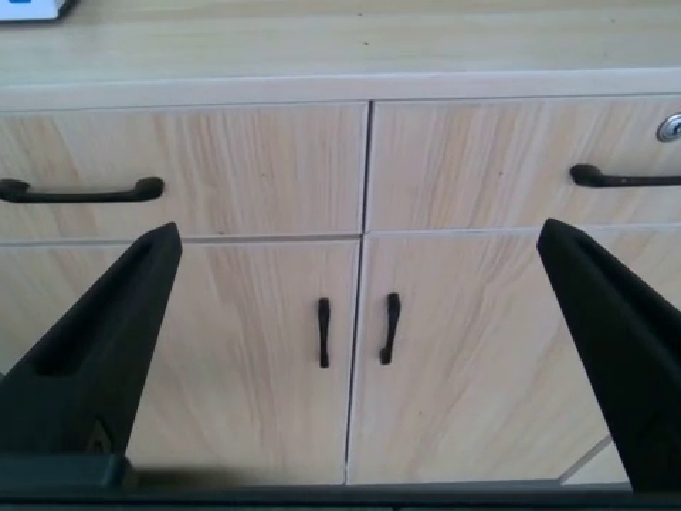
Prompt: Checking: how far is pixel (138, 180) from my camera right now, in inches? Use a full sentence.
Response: Pixel (138, 180) sits 14.6 inches from the camera.

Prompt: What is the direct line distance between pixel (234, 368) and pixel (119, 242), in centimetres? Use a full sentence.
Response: Going straight from pixel (234, 368) to pixel (119, 242) covers 29.7 centimetres.

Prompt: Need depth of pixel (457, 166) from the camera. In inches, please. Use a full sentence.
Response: The estimated depth of pixel (457, 166) from the camera is 15.3 inches.

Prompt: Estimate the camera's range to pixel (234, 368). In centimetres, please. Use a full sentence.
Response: The distance from the camera to pixel (234, 368) is 66.3 centimetres.

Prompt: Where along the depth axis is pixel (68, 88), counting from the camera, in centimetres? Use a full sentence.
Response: Seen from the camera, pixel (68, 88) lies at a depth of 31.3 centimetres.

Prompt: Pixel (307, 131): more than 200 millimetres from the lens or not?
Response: Yes.

